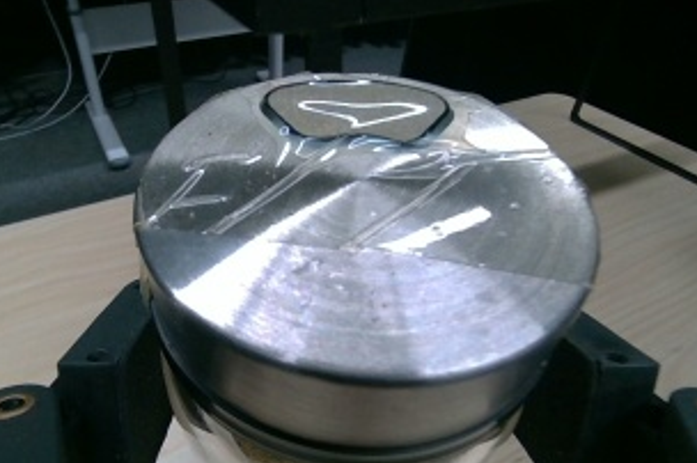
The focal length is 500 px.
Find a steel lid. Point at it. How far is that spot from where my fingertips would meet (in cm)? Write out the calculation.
Where the fingertips would meet: pixel (331, 301), depth ~ 11.4 cm
Steel lid: pixel (365, 228), depth ~ 6.5 cm
Ahead = object depth - fingertip depth = 6.5 - 11.4 = -4.9 cm
Right of the fingertips ~ 0.0 cm
Down from the fingertips ~ -1.3 cm
Straight-line distance = sqrt(ahead**2 + right**2 + down**2) = sqrt((-4.9)**2 + 0.0**2 + (-1.3)**2) = 5.1 cm
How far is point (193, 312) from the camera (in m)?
0.057
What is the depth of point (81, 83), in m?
1.960
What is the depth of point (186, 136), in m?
0.077
